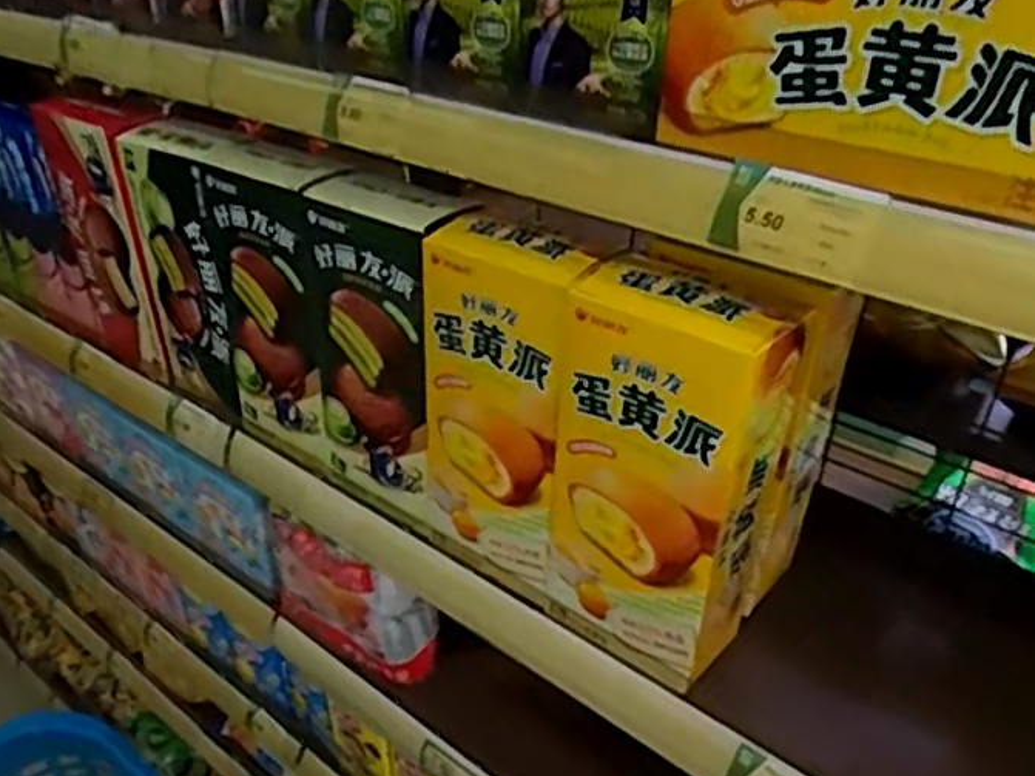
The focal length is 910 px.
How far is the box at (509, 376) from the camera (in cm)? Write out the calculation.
Opposite edges: (516, 220), (465, 548)
True size ≈ 21.4 cm
Size in the image = sqrt((516 - 465)^2 + (548 - 220)^2) = 332 px
Distance = focal length * true size / size in the image = 910 * 21.4 / 332 = 58.7 cm
